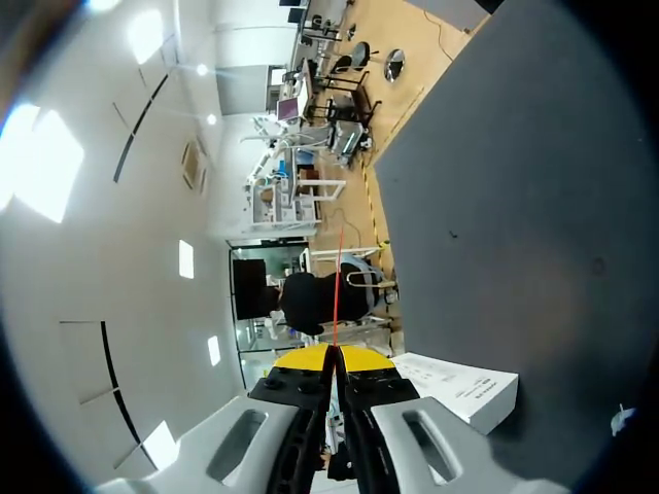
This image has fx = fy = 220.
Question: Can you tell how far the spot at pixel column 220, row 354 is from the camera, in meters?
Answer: 4.131

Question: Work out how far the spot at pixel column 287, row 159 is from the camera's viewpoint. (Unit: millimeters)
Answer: 2901

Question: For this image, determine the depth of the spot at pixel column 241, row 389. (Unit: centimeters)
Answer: 472.4

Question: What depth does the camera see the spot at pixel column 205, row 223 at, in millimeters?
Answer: 4018

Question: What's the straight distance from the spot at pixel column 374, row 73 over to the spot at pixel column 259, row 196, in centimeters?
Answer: 348.7

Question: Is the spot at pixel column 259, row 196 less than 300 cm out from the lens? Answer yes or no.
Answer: no

